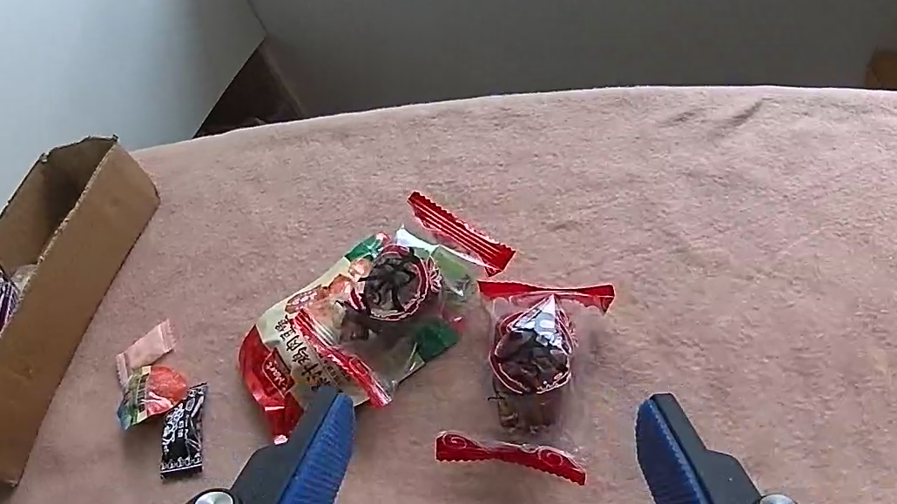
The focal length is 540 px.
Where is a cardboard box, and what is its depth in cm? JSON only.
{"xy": [84, 204], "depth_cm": 28.6}
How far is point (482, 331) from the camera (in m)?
0.230
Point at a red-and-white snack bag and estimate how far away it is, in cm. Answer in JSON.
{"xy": [538, 326], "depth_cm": 18.9}
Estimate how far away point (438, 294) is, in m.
0.217
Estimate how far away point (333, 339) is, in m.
0.216
